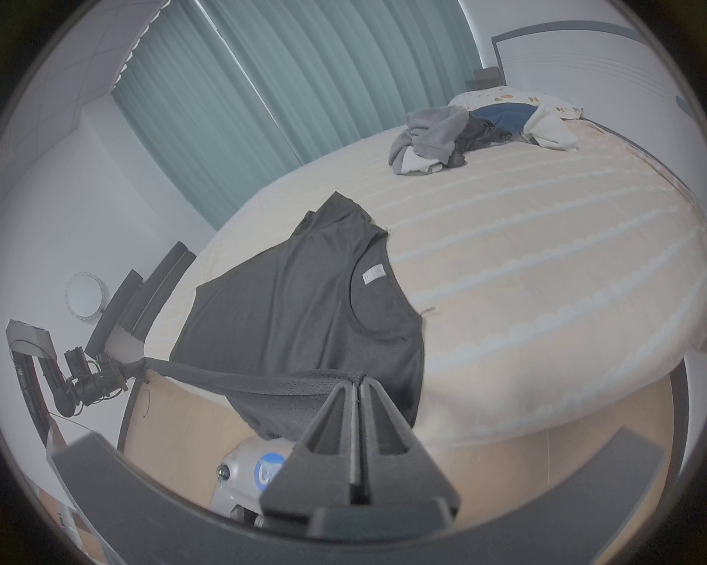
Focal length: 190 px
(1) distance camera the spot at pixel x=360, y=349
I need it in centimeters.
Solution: Approximately 20.1 cm.
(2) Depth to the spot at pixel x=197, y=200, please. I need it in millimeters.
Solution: Roughly 1891 mm from the viewpoint.
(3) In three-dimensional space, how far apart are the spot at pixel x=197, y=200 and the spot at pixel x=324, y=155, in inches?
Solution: Close to 72.4 in.
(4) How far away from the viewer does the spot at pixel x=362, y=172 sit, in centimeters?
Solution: Maybe 58.3 cm.
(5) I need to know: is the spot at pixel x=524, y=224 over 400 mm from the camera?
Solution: No
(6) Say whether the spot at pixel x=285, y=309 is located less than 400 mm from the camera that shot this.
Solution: Yes
